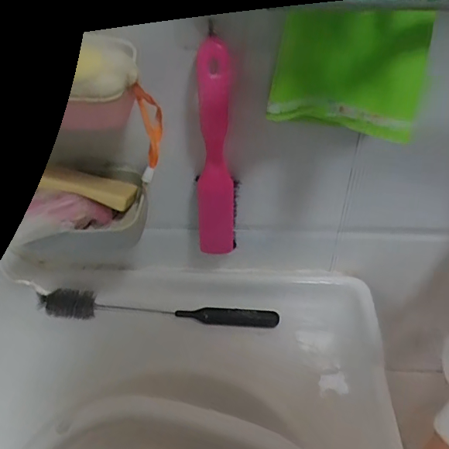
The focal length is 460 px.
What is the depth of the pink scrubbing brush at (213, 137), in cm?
45.2
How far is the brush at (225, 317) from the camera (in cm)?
56.3
